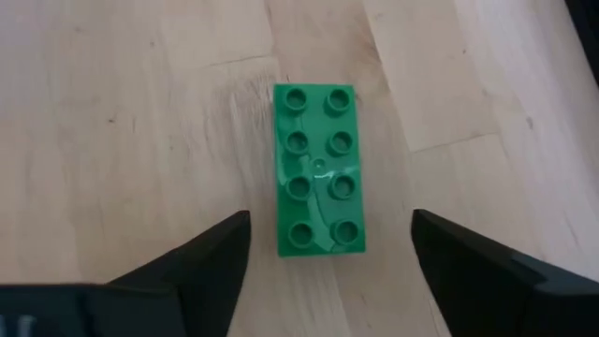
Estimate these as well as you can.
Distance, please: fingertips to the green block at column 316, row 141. 3.0 centimetres
